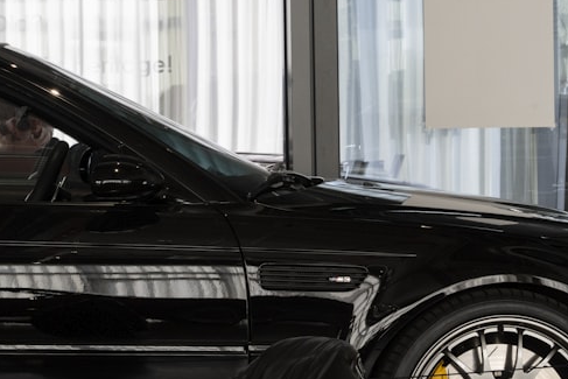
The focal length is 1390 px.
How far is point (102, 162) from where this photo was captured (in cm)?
449

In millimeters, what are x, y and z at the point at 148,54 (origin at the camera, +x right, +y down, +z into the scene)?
(-874, -873, 8977)

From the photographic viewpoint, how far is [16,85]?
466cm

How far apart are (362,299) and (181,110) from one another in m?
4.60

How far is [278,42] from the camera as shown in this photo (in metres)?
9.01

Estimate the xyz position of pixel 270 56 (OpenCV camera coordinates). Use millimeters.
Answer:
(-91, -861, 9009)

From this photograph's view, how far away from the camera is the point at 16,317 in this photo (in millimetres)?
4417

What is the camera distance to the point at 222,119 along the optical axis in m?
8.97

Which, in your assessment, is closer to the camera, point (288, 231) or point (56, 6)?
point (288, 231)

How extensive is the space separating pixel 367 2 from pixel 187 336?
4793 millimetres

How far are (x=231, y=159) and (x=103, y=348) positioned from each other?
94 cm

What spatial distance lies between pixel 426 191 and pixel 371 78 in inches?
141

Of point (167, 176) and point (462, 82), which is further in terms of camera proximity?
point (462, 82)

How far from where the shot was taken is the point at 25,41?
8.88 metres

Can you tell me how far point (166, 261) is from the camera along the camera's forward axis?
4.48 m

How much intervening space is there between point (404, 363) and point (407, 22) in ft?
15.4

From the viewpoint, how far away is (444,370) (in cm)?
458

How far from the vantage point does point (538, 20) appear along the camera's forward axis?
905cm

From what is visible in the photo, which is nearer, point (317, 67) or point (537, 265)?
point (537, 265)

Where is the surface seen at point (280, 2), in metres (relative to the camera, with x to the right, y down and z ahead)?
(-0.02, -1.20, 8.98)

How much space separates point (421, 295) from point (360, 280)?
206 mm
